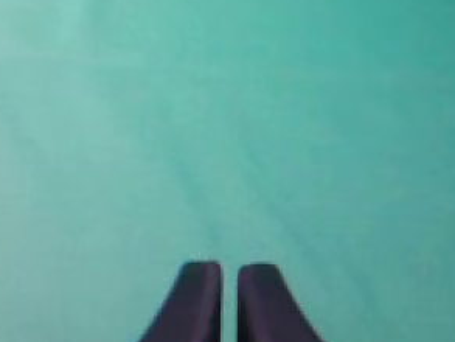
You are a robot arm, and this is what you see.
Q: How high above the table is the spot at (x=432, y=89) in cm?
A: 0.0 cm
